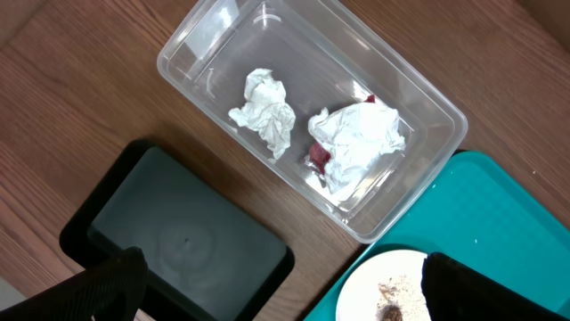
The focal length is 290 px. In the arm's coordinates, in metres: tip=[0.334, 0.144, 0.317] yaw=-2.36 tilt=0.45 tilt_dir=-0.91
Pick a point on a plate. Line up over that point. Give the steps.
Plate: pixel (401, 262)
Spot straight below the gripper: (272, 182)
Gap right in the picture ≈ 0.186 m
Gap up in the picture ≈ -0.115 m
Picture right, in the arm's axes = (cos(yaw), sin(yaw)) = (cos(-2.36), sin(-2.36)) = (-0.710, -0.704)
Picture up, in the arm's axes = (-sin(yaw), cos(yaw)) = (0.704, -0.710)
Move = gap right · picture right + gap up · picture up = 0.186 · (-0.710, -0.704) + (-0.115) · (0.704, -0.710) = (-0.213, -0.049) m
Target = tip + move = (0.334, 0.144) + (-0.213, -0.049) = (0.121, 0.095) m
Length of the move = √((-0.213)² + (-0.049)²) = 0.219 m
Lined up before the move (within 0.02 m)? 0.219 ≥ 0.02, so no
